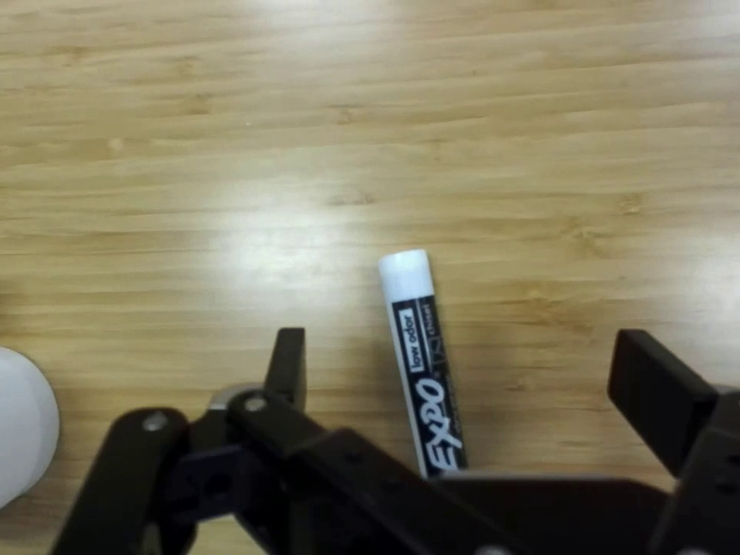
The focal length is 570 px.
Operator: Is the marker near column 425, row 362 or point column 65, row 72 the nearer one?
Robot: The marker near column 425, row 362 is the nearer one.
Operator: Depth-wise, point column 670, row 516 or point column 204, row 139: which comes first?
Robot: Point column 670, row 516, it seems.
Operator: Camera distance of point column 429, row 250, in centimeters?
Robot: About 21.4 centimeters.
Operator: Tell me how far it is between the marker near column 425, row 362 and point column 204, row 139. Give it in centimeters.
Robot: It comes to 12.2 centimeters.
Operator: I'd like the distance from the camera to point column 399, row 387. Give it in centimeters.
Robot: Estimated at 21.3 centimeters.
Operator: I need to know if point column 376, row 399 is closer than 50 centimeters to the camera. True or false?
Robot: True
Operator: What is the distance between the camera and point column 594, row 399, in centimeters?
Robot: It's about 20.8 centimeters away.
